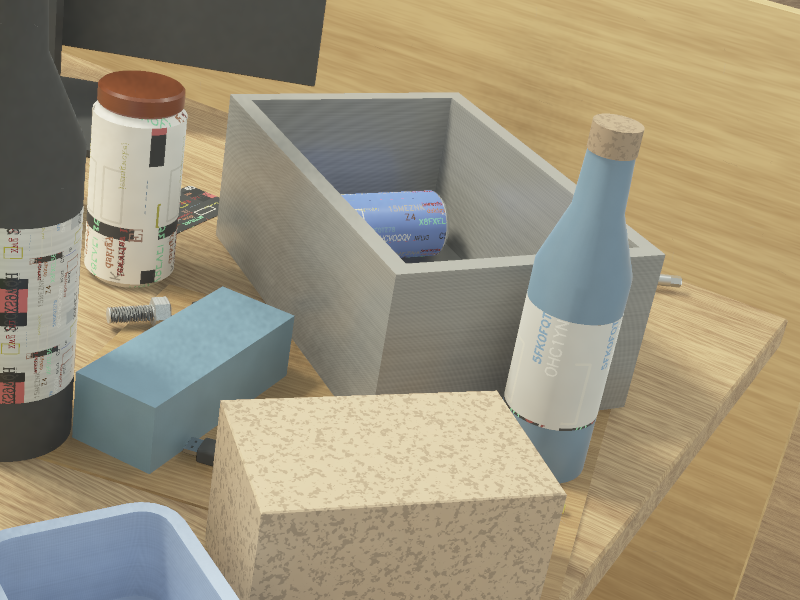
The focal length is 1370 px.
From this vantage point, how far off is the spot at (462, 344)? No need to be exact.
870 millimeters.
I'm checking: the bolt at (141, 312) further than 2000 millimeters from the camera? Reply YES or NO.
NO.
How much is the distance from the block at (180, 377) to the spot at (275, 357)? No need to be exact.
99 millimeters.
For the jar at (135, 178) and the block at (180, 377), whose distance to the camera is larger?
The jar.
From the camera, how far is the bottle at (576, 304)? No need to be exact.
806 millimeters.
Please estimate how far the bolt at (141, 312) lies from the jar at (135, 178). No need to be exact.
95 millimeters.
